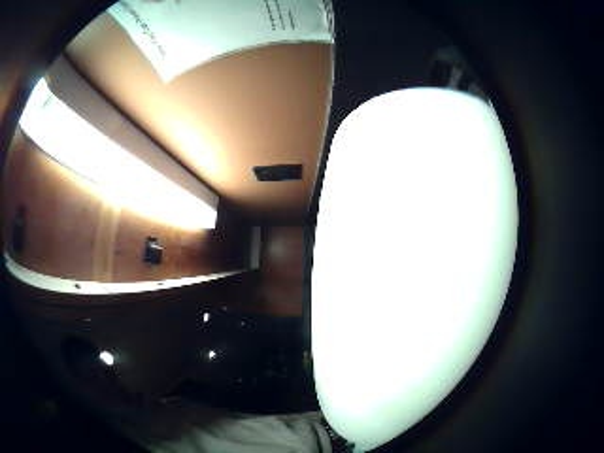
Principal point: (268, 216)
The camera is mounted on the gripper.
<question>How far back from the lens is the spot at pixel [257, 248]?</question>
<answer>~1009 mm.</answer>
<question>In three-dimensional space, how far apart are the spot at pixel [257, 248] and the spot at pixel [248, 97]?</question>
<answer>~916 mm.</answer>
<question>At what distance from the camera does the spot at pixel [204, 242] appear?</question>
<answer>~513 mm.</answer>
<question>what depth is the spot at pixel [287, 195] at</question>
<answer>~554 mm.</answer>
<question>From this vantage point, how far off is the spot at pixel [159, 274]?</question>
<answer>~291 mm.</answer>
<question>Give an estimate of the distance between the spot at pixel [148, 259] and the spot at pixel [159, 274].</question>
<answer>~58 mm.</answer>
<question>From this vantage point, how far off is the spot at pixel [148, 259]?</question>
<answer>~258 mm.</answer>
